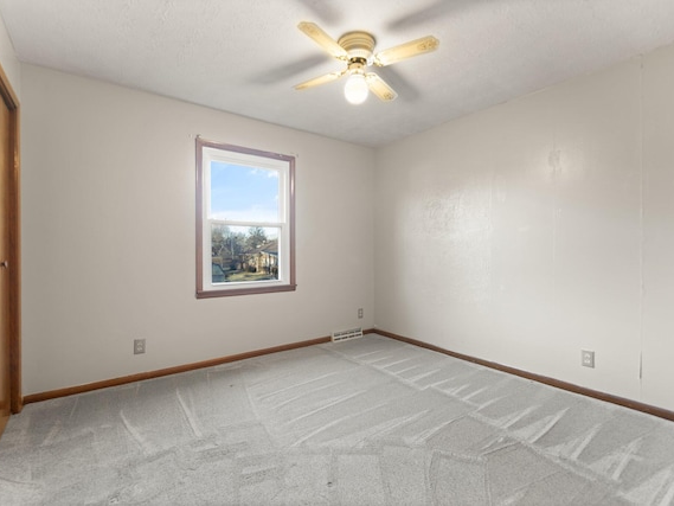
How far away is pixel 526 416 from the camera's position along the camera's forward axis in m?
2.26

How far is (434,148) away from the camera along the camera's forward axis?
12.4 ft

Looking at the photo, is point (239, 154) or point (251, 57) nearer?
point (251, 57)

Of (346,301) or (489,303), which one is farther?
(346,301)

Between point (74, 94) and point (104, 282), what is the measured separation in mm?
1462

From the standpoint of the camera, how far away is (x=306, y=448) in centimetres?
193

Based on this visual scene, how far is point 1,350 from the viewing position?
7.12 feet

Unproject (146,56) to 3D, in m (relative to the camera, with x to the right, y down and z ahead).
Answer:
(-1.32, -1.36, 2.44)

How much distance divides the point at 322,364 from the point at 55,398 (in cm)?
206

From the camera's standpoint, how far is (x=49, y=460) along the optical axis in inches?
72.8

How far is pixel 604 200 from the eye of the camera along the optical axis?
2.48m

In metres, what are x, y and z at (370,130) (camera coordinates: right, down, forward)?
(0.38, -1.37, 3.89)

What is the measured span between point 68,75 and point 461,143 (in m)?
3.40

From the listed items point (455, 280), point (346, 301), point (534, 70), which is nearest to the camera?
point (534, 70)

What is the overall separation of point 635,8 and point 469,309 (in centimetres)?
249

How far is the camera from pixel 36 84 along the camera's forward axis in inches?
101

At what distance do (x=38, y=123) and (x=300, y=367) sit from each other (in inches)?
110

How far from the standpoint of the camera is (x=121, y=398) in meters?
2.58

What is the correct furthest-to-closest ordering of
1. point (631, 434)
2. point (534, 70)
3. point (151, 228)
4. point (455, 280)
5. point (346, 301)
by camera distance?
point (346, 301) > point (455, 280) > point (151, 228) > point (534, 70) > point (631, 434)

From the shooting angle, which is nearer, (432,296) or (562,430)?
(562,430)

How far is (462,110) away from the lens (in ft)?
10.8

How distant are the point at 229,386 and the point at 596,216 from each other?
10.2ft

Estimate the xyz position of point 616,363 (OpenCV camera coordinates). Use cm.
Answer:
(201, 79, 243)
